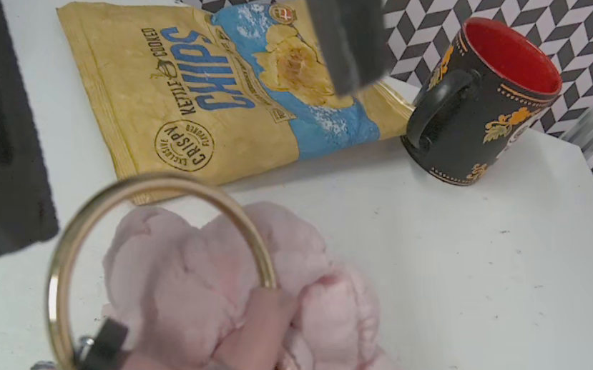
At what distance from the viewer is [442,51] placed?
1.986ft

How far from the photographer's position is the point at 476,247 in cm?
48.4

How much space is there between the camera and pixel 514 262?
1.621ft

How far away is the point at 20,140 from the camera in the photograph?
0.092 m

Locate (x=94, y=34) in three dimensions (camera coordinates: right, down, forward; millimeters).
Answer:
(-177, -121, 409)

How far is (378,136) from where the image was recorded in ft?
1.526

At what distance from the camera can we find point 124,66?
39.4 centimetres

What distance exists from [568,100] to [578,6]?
0.126 m

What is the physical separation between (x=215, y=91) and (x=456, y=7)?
0.296 meters

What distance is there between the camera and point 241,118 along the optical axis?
40.6 centimetres

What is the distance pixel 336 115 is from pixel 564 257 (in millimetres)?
282

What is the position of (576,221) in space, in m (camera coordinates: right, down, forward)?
(0.307, 0.041, 0.589)

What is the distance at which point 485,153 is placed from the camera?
0.496m

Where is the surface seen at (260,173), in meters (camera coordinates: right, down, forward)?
(-0.033, -0.008, 0.418)

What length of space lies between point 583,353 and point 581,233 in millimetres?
162

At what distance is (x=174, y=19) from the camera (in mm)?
473

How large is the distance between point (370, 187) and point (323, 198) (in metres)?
0.060
